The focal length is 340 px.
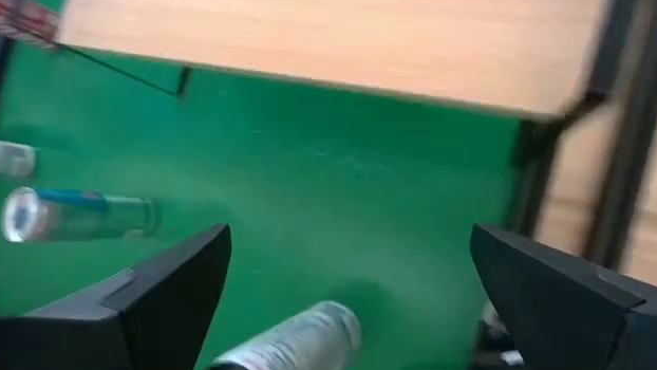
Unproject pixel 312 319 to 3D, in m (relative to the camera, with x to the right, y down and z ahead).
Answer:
(-0.014, 0.113, 0.287)

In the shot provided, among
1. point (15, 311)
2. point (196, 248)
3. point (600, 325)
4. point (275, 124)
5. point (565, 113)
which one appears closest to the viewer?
point (600, 325)

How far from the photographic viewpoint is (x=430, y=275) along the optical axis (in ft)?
0.988

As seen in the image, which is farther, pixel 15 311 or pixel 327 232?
pixel 15 311

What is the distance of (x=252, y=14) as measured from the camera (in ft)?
0.742

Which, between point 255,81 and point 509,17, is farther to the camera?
point 255,81

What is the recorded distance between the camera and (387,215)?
32.3cm

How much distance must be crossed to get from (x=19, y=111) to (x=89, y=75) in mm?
209

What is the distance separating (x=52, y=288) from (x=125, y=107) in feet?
1.011

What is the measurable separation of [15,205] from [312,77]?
1.068 ft

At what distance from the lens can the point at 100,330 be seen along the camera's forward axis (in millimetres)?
53

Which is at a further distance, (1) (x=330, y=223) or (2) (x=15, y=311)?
(2) (x=15, y=311)

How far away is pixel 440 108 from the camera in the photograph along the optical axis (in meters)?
0.312

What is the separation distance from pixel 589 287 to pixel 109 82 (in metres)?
0.621

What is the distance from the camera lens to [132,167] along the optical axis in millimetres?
477

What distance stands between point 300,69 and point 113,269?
17.06 inches

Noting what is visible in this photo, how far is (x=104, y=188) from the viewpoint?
1.637 ft

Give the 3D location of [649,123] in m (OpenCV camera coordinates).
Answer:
(0.224, -0.043, 0.238)

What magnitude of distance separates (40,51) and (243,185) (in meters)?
0.539

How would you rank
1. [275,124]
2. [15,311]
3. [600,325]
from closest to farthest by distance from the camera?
[600,325]
[275,124]
[15,311]

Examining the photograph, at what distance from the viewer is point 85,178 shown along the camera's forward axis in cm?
52.1

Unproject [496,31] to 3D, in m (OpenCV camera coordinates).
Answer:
(0.082, -0.074, 0.165)

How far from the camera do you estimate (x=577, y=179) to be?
25.9 centimetres
